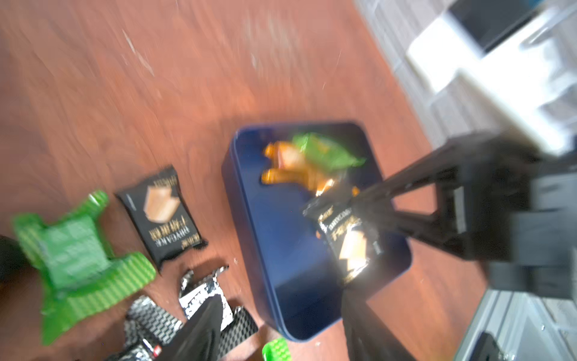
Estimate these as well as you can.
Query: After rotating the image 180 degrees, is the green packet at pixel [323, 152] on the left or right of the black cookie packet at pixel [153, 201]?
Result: left
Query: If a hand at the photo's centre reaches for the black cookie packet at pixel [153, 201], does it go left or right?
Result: left
